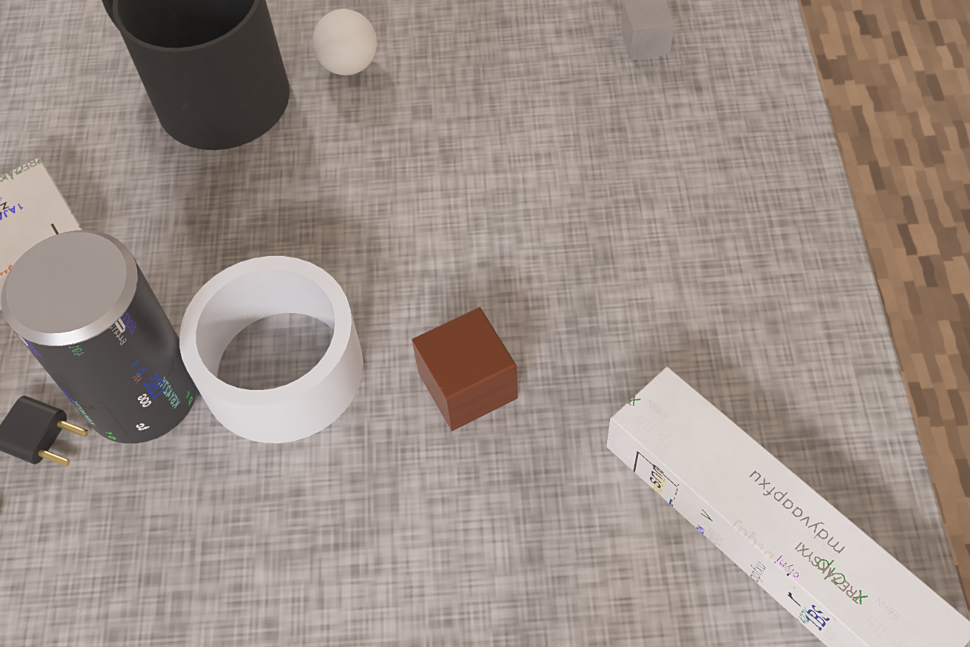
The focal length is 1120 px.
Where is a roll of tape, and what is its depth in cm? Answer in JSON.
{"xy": [254, 302], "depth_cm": 65.3}
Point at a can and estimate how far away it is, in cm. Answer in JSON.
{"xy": [100, 335], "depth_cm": 53.2}
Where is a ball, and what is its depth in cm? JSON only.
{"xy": [344, 42], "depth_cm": 72.9}
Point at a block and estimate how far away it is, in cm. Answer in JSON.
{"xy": [466, 368], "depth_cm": 59.9}
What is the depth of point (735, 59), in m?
0.76
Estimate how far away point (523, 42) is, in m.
0.77
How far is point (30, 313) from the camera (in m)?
0.53
